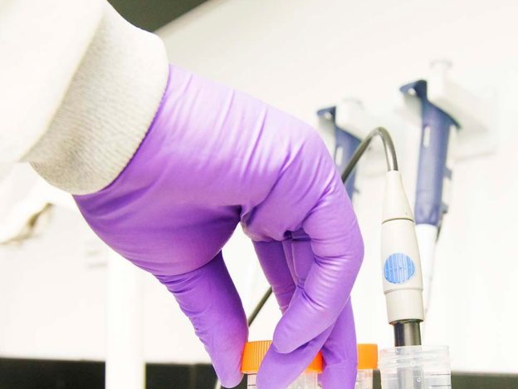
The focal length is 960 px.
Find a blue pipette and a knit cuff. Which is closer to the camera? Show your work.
Blue pipette: at (431, 176), depth ≈ 56.8 cm
Knit cuff: at (105, 109), depth ≈ 38.4 cm
Depths: 38.4 < 56.8
Closer to the camera: knit cuff
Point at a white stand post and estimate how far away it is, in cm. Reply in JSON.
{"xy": [123, 334], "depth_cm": 69.6}
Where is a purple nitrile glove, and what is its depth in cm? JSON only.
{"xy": [272, 206], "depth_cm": 41.1}
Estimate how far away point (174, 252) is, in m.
0.440
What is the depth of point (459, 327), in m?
0.605
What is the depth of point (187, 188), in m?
0.400
